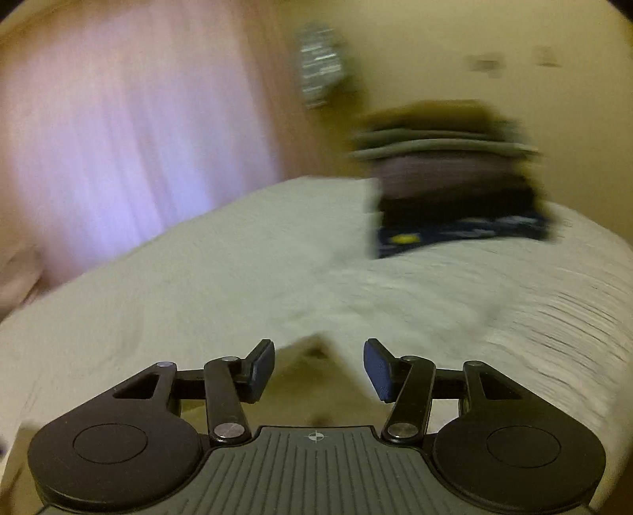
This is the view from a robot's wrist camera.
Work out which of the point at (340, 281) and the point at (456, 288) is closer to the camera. the point at (456, 288)
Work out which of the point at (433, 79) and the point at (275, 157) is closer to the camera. the point at (433, 79)
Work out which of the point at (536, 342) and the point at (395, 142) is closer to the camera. the point at (536, 342)
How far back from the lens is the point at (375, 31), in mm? ~1403 millimeters
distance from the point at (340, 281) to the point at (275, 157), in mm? ~1675 millimeters
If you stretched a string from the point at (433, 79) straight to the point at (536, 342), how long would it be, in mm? ~1676 millimeters
